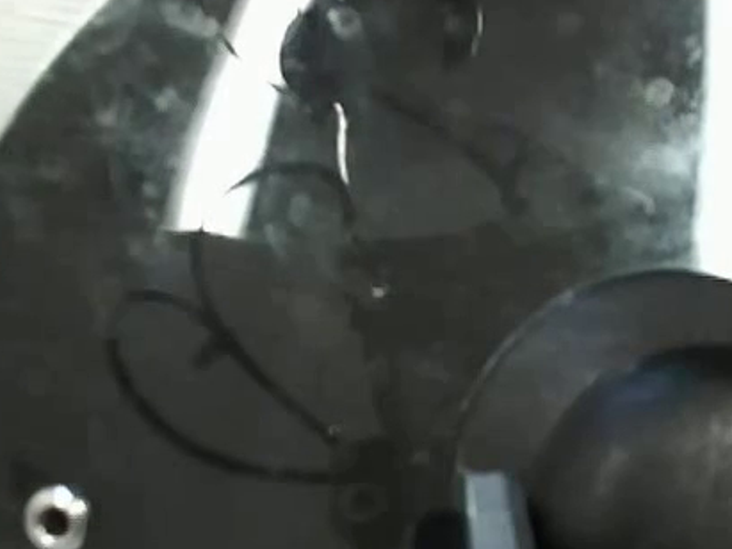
The surface at [499, 291] sits 20 cm from the camera.
The surface at [419, 453] has a depth from the camera of 20 cm.
Comparing the surface at [631, 410] with the surface at [227, 366], the object at greater depth is the surface at [227, 366].
Along the camera's viewing axis, the surface at [89, 122] is 20 cm out.
Measured from the camera, the surface at [597, 352] is 16 cm away.
The z-distance from the camera to the surface at [298, 79] is 20 cm.
